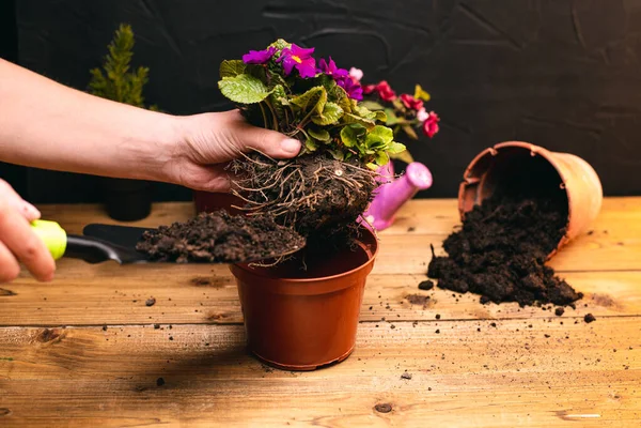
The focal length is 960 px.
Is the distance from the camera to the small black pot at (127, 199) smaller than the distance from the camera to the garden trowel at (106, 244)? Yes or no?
No.

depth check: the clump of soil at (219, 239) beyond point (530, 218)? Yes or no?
No.

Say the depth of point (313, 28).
Around 108.7 cm.

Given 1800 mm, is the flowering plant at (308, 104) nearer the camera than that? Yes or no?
Yes.

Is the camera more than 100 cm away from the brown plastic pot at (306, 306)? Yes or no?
No.

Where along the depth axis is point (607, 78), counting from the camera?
Around 114.5 cm.

